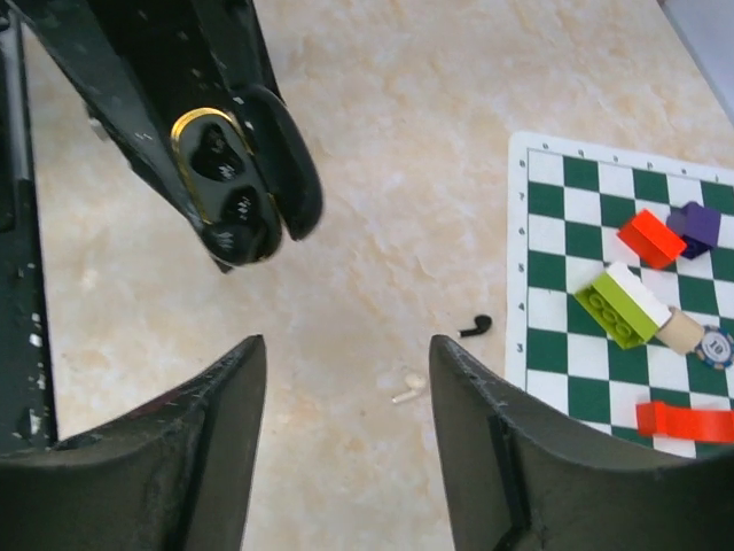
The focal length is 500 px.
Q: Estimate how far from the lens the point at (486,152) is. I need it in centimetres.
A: 49.2 centimetres.
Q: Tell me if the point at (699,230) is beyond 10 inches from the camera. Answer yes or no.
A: Yes.
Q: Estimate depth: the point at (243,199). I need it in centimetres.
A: 16.2 centimetres.
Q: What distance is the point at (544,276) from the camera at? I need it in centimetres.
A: 45.0 centimetres.
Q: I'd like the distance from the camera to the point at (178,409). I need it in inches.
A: 3.5 inches.
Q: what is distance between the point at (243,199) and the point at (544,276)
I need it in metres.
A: 0.352 metres.
